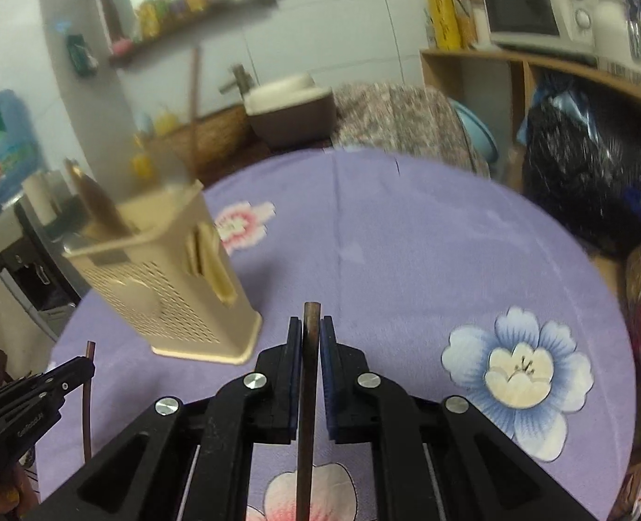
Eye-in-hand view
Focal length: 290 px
What depth does the camera see the spot at pixel [516, 119] at? I need it in m. Reply in plain English. -> Estimated at 0.738 meters.
Give me the depth of the spot at pixel [286, 48]. I need it in m. Reply in plain English. -> The camera is 0.893 meters from the spot at pixel [286, 48].
How far does the spot at pixel [414, 36] lie from the point of view of this shot? I need it in m. Reply in plain English. -> Roughly 0.873 meters.
i need the depth for the spot at pixel [212, 30]
I need it in m. Reply in plain English. -> About 0.795 meters.
Need depth of the spot at pixel [544, 283] from the camera. I need it in m. Reply in plain English. -> Looks like 0.225 meters.
Compute the depth of the spot at pixel [495, 435] in camera coordinates. I need it in m. Reply in plain English. -> Around 0.048 meters.
Depth of the spot at pixel [535, 301] from the viewer? I need it in m. Reply in plain English. -> Its depth is about 0.216 meters.
